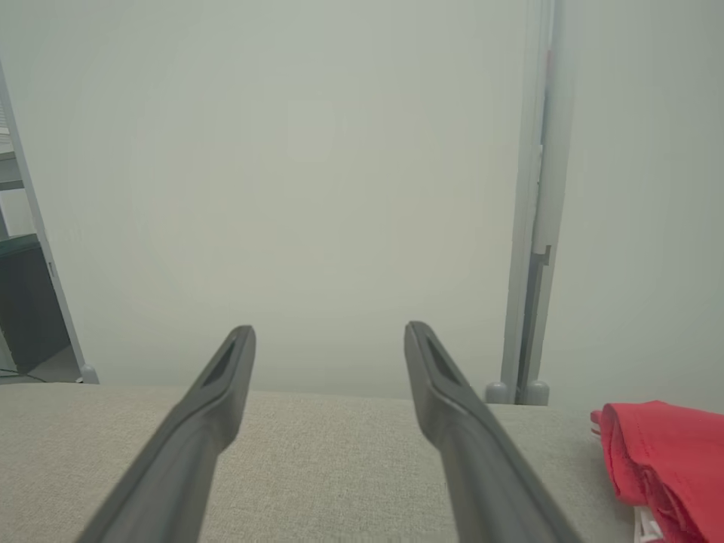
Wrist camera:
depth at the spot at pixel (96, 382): 85.3cm.
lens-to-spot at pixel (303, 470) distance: 32.6cm.
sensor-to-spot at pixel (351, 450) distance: 35.7cm.
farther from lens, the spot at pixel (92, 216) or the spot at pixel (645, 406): The spot at pixel (92, 216).
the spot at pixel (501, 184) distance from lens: 64.8cm.
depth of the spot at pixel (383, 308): 71.7cm.
